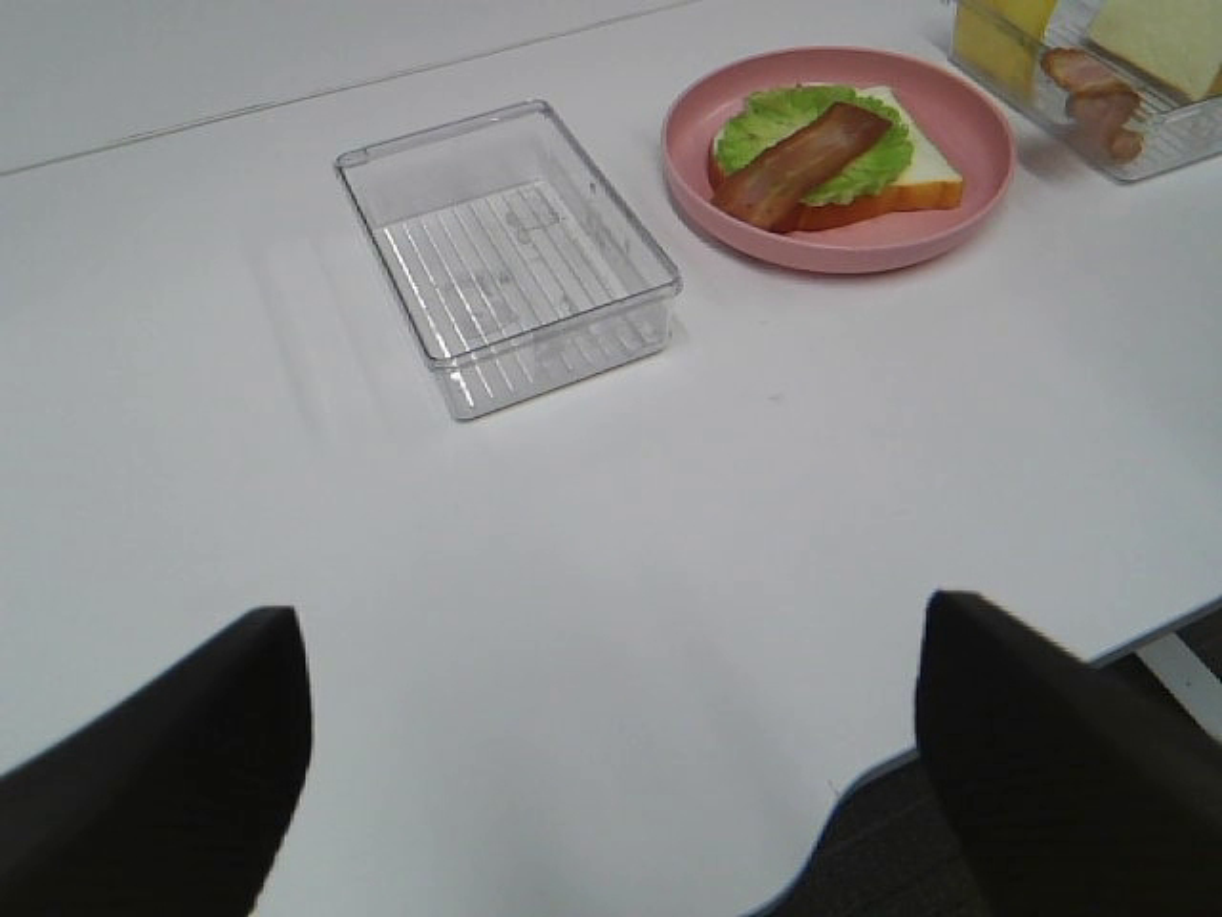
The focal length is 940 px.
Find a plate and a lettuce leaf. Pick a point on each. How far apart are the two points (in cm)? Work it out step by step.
Plate: pixel (957, 115), depth ≈ 59.4 cm
Lettuce leaf: pixel (774, 113), depth ≈ 59.0 cm
Gap across the image ≈ 11.5 cm
Depth gap = 59.4 − 59.0 = 0.4 cm
Straight-line distance = √(gap across the image² + depth gap²) = √(11.5² + 0.4²) = 11.5 cm
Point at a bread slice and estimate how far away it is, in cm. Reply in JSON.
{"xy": [927, 186], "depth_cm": 54.8}
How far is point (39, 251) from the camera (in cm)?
57.0
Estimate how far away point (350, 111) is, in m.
0.66
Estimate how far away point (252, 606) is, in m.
0.41
